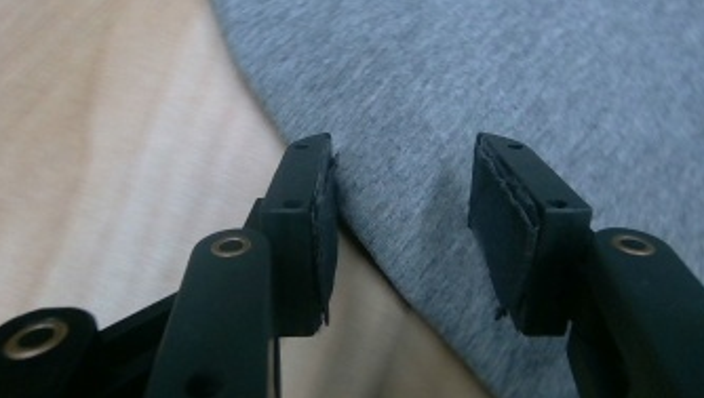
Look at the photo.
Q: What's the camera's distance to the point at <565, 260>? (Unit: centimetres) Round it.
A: Estimated at 7 centimetres.
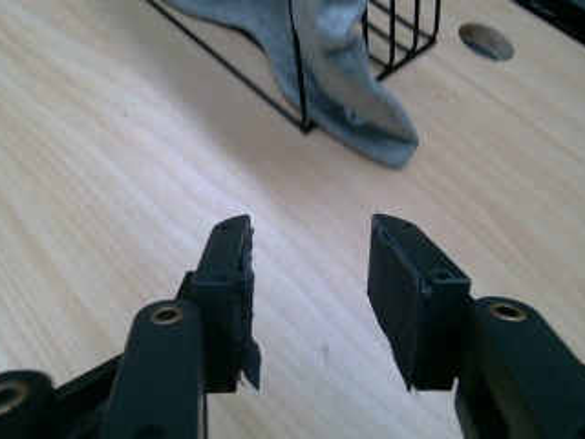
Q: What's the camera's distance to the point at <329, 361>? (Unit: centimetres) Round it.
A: Estimated at 18 centimetres.
